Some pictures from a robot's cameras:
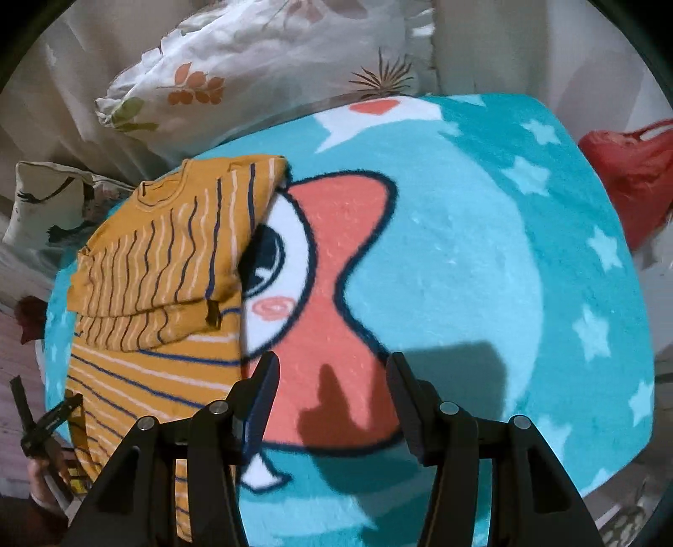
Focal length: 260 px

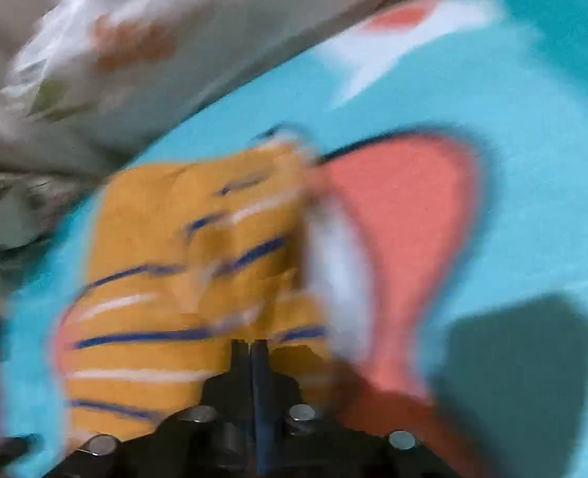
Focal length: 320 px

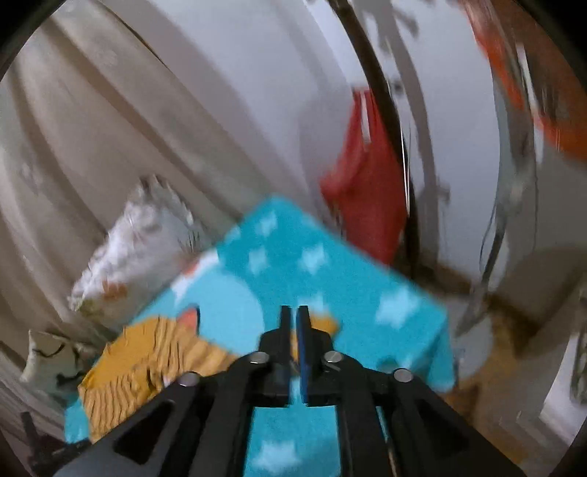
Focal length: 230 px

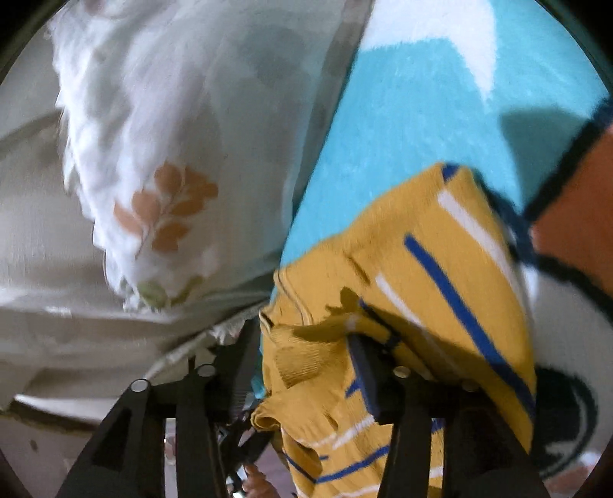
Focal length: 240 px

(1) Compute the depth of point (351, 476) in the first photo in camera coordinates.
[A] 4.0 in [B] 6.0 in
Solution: B
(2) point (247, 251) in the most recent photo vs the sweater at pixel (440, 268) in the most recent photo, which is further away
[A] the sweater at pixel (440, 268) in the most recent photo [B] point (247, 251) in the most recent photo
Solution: B
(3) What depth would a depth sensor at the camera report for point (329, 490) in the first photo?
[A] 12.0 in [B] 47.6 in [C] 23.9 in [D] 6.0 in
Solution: D
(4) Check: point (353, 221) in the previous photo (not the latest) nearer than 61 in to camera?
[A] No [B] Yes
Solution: B
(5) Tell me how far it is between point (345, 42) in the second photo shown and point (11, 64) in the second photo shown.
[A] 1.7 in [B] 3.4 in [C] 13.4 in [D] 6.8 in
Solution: C
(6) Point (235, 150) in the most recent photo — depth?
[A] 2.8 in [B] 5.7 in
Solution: B
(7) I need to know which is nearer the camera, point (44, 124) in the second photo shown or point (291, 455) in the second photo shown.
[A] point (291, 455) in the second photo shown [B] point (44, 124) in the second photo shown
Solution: A
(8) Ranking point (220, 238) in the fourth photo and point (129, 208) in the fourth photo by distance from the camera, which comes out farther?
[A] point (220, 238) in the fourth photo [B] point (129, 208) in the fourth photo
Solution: A
